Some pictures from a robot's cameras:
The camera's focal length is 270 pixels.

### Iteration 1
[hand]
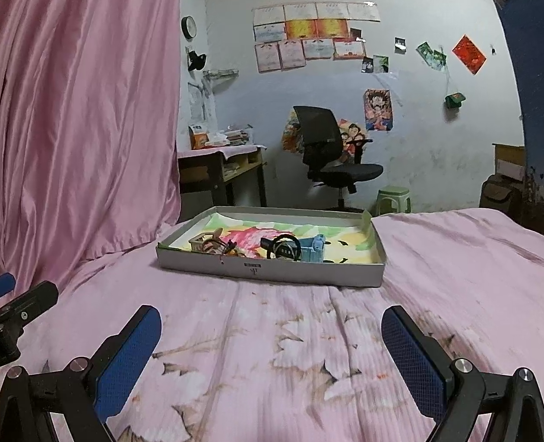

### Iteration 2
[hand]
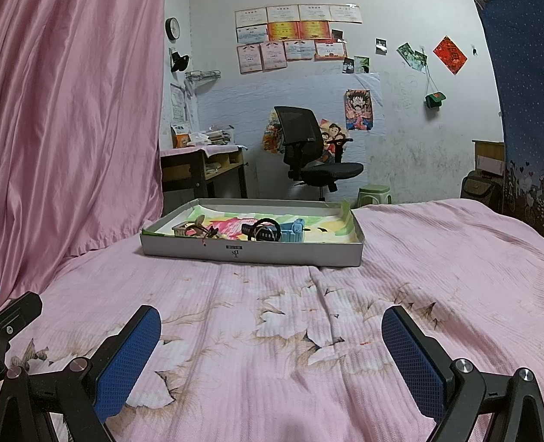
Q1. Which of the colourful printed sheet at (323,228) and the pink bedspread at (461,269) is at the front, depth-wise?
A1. The pink bedspread.

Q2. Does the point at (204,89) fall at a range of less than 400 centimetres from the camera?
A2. Yes.

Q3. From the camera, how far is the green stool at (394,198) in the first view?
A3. Approx. 188.2 centimetres.

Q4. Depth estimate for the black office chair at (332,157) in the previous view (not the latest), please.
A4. Approx. 196.0 centimetres.

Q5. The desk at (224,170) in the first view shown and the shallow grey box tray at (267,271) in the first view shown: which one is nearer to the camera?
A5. The shallow grey box tray.

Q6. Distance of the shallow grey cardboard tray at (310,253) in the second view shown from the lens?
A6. Approx. 35.2 centimetres.

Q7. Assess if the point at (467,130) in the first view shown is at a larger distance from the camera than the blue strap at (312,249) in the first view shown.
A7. Yes.

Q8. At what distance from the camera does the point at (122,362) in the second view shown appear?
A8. Approx. 7.1 centimetres.

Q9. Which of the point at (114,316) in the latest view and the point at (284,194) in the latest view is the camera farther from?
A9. The point at (284,194) in the latest view.

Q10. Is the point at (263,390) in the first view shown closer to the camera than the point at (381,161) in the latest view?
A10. Yes.

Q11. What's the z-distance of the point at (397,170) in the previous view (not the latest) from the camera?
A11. Approx. 208.9 centimetres.

